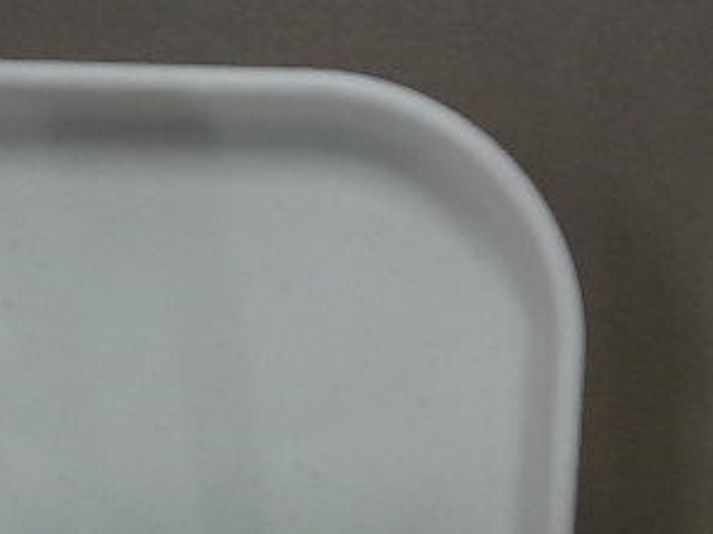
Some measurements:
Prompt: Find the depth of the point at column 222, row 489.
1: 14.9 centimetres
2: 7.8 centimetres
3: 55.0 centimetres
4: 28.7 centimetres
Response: 1: 14.9 centimetres

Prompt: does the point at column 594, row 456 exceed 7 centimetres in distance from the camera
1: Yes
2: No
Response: 1: Yes

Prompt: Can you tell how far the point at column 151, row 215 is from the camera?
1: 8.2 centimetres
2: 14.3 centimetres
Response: 2: 14.3 centimetres

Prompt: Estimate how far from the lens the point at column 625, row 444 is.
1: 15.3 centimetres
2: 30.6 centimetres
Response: 1: 15.3 centimetres

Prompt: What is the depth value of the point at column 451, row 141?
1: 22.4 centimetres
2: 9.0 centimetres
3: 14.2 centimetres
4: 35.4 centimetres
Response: 3: 14.2 centimetres

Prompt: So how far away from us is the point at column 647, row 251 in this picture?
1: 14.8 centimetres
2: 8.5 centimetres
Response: 1: 14.8 centimetres

